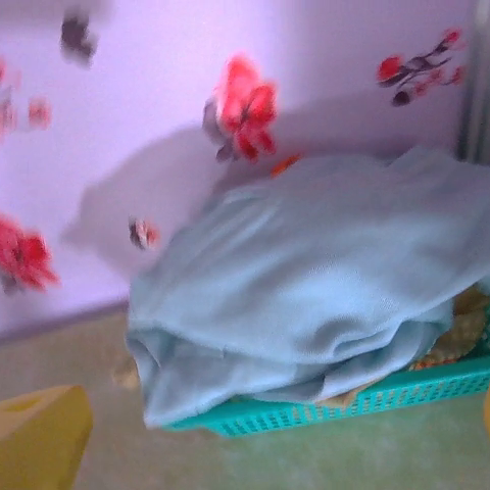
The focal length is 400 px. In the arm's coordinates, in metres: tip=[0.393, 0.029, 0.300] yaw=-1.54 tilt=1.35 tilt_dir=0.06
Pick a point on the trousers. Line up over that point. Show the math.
Trousers: at (338, 276)
Going straight down, the gripper lands: below the image
Offset right in the image: about 0.023 m
Offset up in the image: about 0.157 m
Image right, in the arm's axes = (cos(yaw), sin(yaw)) = (cos(-1.54), sin(-1.54)) = (0.031, -1.000)
Image up, in the arm's axes = (-sin(yaw), cos(yaw)) = (1.000, 0.031)
Move = offset right * image right + offset up * image up = 0.023 * (0.031, -1.000) + 0.157 * (1.000, 0.031) = (0.158, -0.018) m
New position = tip + move = (0.393, 0.029) + (0.158, -0.018) = (0.551, 0.011) m
Distance to move = sqrt(0.158^2 + (-0.018)^2) = 0.159 m
Already lined up (within 0.02 m)? 0.159 >= 0.02, so no
